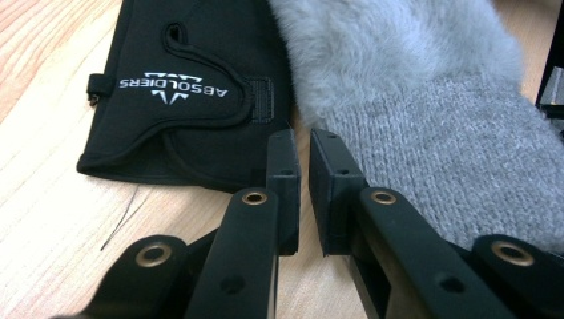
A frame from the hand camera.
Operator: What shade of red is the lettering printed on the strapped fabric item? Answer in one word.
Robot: White
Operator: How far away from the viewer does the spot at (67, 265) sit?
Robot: about 11.9cm
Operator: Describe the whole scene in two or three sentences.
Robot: A black fabric item with a strap and a printed ABSOLDIERS logo lies on a light wood-grain surface. Beside it is a grey item with fuzzy fabric and a knitted section. The two dark jaws of a gripper reach in from the bottom of the view.
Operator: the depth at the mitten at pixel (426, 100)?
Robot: about 15.0cm
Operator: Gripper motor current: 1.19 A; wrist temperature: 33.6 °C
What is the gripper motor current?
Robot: The gripper motor current is 1.19 A.
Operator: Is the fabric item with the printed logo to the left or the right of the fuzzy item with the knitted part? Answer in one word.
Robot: Left
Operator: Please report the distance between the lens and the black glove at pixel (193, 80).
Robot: about 13.4cm
